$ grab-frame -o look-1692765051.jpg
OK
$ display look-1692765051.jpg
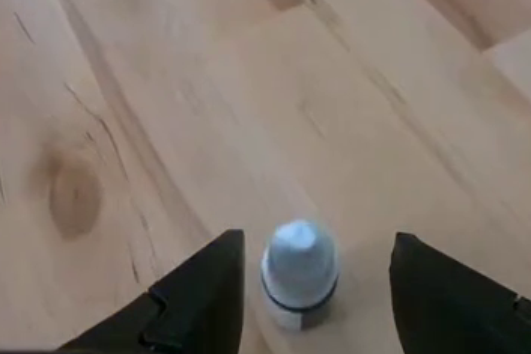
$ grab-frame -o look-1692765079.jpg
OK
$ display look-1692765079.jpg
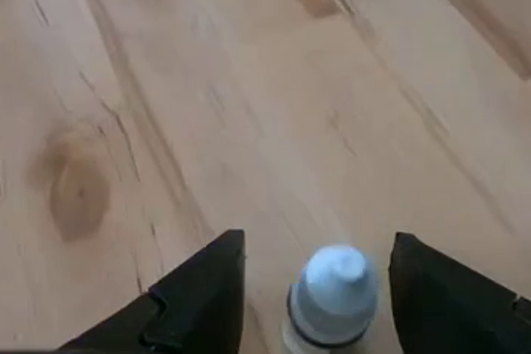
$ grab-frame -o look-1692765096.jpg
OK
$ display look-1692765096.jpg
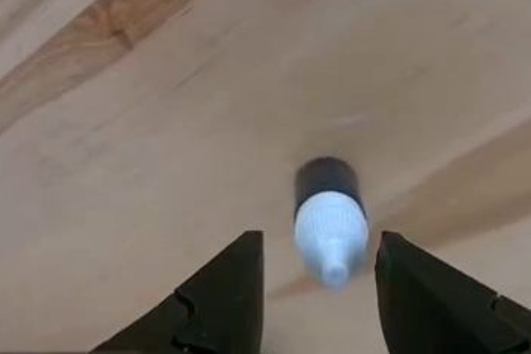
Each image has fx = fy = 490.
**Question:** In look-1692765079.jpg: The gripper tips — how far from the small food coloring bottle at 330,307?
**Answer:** 1.7cm.

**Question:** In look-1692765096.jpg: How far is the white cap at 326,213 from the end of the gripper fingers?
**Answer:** 1.2cm.

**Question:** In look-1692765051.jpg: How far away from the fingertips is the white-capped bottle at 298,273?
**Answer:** 0.7cm.

